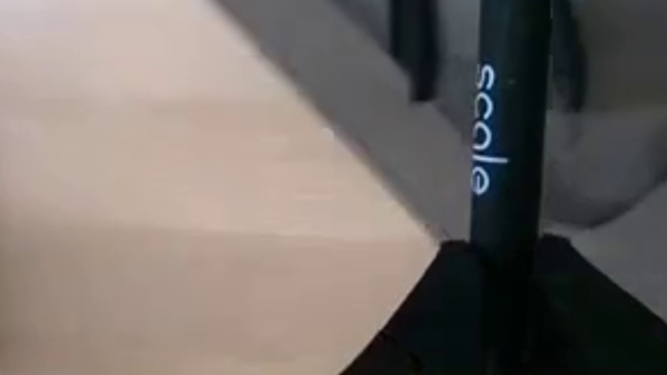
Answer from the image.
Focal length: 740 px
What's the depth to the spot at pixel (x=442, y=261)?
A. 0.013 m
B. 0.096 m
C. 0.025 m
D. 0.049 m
B.
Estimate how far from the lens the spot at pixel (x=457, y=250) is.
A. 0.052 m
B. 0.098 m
B.
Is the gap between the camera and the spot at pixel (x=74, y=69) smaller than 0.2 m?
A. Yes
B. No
B.
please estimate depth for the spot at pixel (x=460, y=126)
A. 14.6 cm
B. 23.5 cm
B.
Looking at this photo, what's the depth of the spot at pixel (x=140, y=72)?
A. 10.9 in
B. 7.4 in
A.
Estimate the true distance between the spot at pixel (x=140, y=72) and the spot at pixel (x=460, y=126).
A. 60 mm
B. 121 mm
B.
